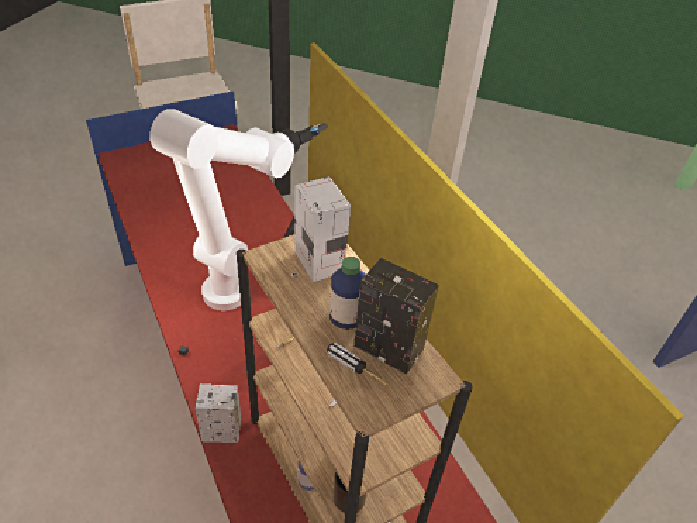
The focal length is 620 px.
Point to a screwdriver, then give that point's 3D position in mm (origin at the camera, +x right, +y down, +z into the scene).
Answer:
(349,360), at (2, 157, 993)

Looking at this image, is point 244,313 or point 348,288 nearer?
point 348,288

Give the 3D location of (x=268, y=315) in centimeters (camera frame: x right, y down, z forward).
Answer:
(-17.3, 11.5, 133.4)

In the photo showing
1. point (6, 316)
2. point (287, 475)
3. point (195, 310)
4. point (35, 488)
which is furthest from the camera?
point (6, 316)

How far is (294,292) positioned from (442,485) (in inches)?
27.59

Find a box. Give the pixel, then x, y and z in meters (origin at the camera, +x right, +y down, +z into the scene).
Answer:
[321,227], at (-0.046, -0.057, 1.056)

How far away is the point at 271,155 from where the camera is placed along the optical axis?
5.472 ft

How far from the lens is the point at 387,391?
0.982 meters

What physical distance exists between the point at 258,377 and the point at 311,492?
0.300 metres

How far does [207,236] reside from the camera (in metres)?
1.664

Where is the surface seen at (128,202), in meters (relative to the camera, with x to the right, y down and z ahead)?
(-0.784, -0.211, 2.195)

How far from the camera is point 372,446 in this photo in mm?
1128

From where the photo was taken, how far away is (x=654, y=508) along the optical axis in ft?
7.088

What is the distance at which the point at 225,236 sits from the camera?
1696 mm

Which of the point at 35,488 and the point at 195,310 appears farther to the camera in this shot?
the point at 35,488

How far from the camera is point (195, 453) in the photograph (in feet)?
7.178

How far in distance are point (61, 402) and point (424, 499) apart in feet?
5.263

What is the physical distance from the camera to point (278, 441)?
1552 millimetres

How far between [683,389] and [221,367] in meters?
1.874
